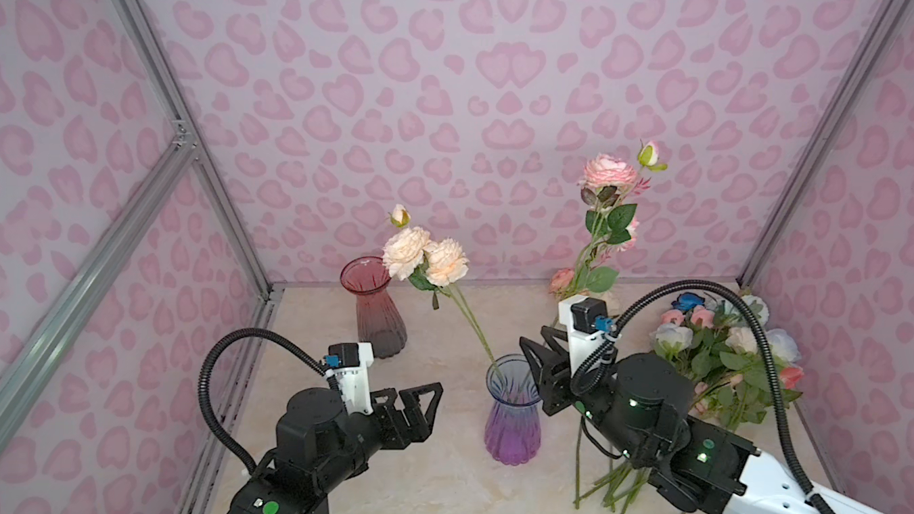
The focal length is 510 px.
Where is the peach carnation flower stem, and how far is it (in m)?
(433, 266), 0.705 m
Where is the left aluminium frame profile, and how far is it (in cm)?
(188, 152), 90.7 cm
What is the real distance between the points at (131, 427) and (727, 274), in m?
1.298
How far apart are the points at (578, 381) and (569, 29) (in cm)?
63.6
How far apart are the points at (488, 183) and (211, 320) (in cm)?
65.2
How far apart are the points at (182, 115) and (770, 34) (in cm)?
102.8
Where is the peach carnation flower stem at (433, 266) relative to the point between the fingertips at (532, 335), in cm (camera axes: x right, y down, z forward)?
-13.4, -9.5, 3.7
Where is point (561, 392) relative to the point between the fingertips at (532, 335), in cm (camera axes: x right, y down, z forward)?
2.6, 6.4, -8.1
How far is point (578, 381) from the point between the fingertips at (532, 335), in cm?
13.9
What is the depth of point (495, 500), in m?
0.894
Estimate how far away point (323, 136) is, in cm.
98.2
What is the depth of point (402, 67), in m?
0.891
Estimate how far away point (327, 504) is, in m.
0.542
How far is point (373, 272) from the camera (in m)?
0.987
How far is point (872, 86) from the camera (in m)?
0.865
